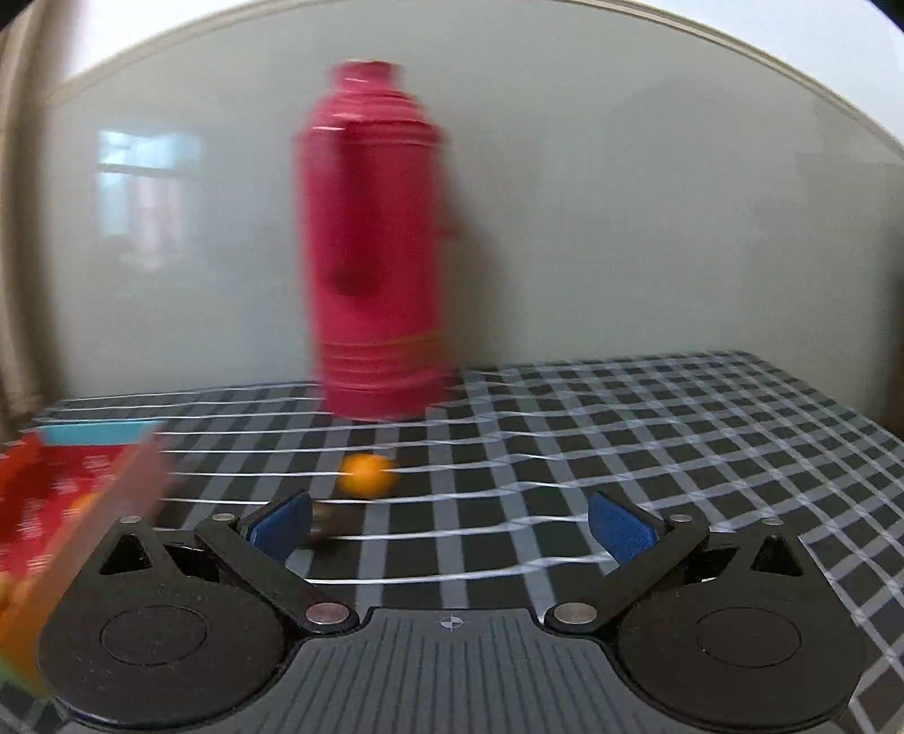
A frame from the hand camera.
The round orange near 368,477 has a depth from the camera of 11.1 inches.
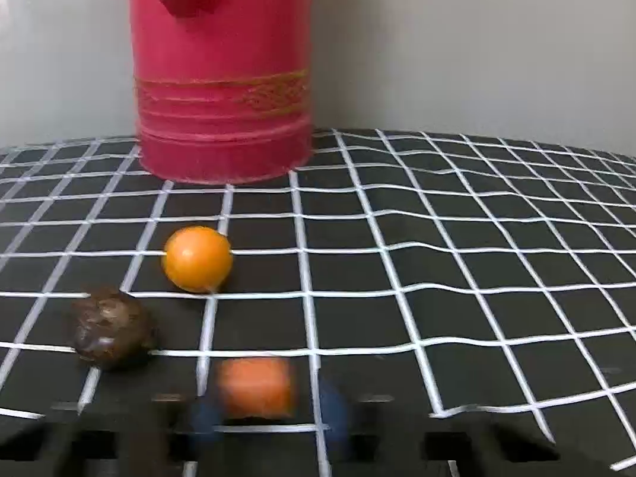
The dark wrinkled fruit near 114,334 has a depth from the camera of 6.7 inches.
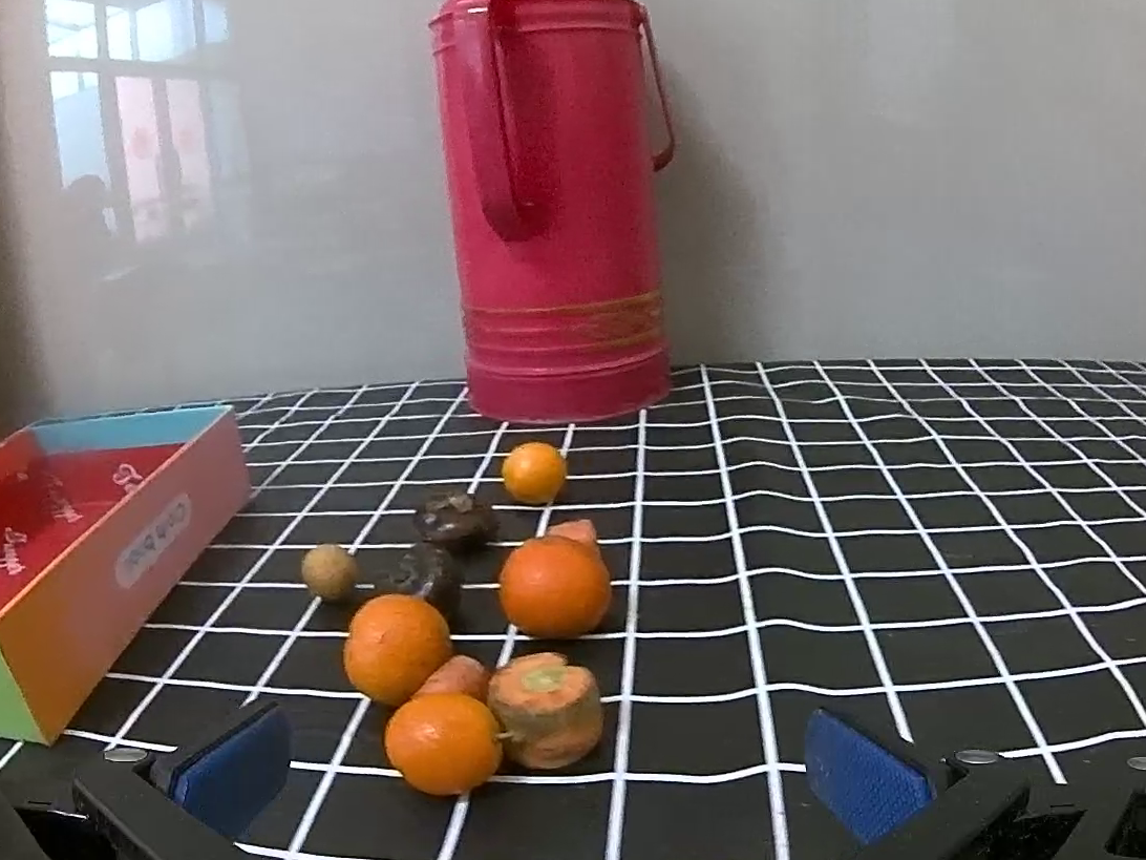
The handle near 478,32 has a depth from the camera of 15.4 inches.
